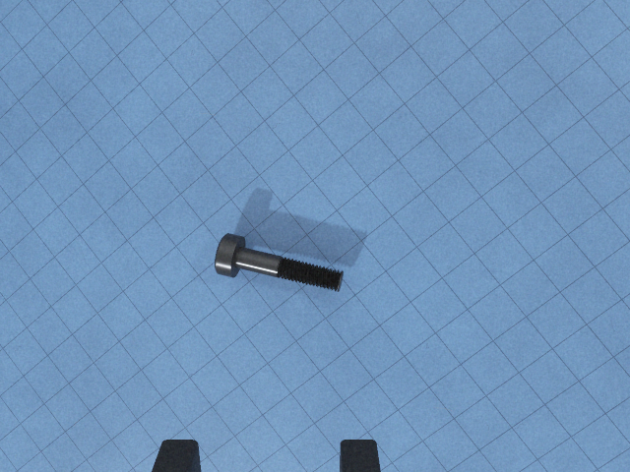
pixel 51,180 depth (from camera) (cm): 26
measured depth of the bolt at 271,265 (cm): 24
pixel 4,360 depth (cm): 27
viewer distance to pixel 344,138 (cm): 24
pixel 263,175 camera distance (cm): 25
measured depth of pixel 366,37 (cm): 24
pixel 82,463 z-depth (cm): 27
